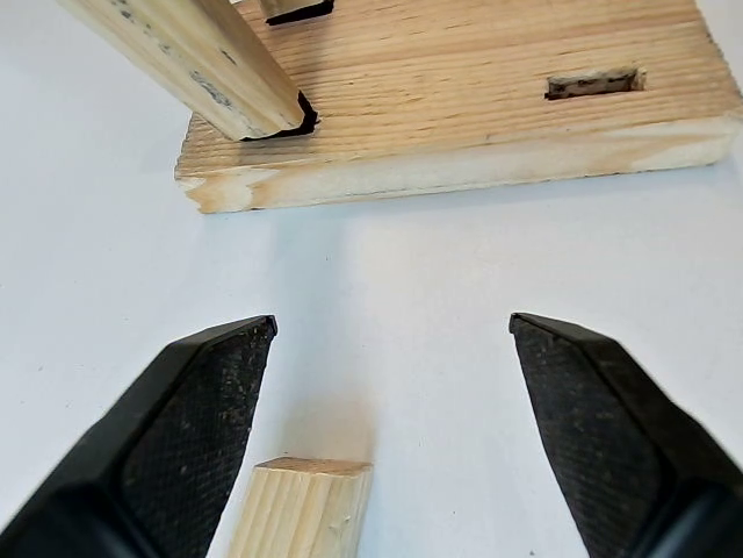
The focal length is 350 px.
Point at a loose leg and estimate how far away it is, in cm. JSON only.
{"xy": [298, 513], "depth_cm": 10.8}
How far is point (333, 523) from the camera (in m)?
0.108
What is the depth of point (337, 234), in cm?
16.6
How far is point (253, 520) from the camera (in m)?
0.110
